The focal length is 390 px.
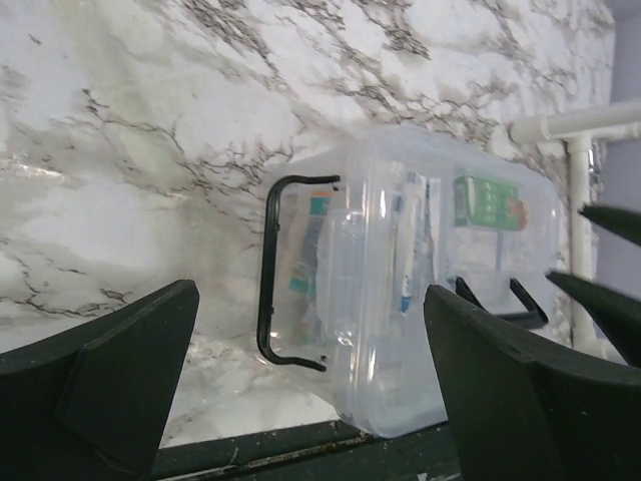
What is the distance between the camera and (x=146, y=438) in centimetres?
10.9

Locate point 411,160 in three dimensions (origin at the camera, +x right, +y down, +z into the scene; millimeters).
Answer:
(48, -46, 216)

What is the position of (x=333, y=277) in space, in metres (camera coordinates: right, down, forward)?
(0.005, 0.016, 0.200)

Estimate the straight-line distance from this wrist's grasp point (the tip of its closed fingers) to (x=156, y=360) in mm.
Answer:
57

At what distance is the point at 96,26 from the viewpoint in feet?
0.763

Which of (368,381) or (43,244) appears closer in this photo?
(368,381)

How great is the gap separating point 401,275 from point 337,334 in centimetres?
4.9

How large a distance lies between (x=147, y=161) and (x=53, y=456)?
212mm

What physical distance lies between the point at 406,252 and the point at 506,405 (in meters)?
0.141

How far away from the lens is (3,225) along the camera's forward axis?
20.9cm

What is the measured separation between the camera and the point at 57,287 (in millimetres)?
224

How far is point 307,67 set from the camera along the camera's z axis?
32.7 cm

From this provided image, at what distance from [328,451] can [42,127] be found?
1.094 feet

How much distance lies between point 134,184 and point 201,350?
122 mm

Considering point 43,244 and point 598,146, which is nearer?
point 43,244

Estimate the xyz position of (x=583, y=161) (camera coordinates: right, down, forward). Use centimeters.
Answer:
(42.4, -13.6, 63.3)

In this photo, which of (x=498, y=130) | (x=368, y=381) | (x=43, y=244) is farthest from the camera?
(x=498, y=130)

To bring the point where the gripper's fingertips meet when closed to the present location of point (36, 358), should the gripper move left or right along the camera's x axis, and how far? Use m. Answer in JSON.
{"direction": "left", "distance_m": 0.050}

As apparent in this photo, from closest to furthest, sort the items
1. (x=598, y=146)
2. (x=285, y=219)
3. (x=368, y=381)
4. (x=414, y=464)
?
(x=368, y=381) → (x=285, y=219) → (x=414, y=464) → (x=598, y=146)

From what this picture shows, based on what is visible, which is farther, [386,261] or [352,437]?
[352,437]

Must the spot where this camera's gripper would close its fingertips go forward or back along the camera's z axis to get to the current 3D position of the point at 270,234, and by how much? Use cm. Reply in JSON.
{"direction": "forward", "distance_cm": 7.2}

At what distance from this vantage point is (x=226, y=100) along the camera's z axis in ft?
0.933

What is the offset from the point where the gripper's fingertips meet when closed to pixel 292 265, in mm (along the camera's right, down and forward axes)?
(-16, -4, 144)

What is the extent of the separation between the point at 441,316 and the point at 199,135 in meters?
0.216

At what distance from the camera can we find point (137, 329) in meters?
0.102

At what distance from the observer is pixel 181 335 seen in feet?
0.444

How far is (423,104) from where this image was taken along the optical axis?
0.420 meters
